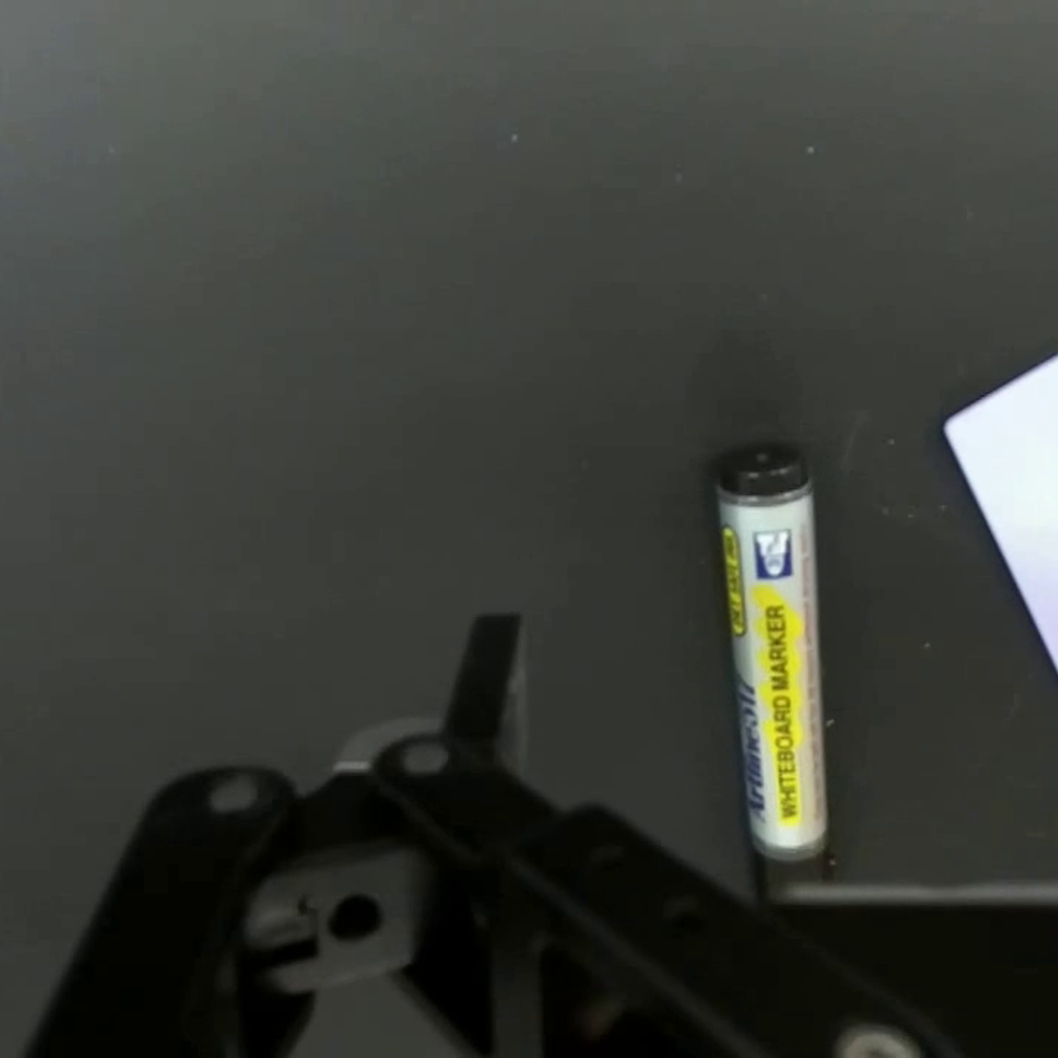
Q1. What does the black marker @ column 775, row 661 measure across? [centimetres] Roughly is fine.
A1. It measures about 2 cm.

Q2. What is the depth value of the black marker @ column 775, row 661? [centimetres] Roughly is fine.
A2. 22 cm from the camera.

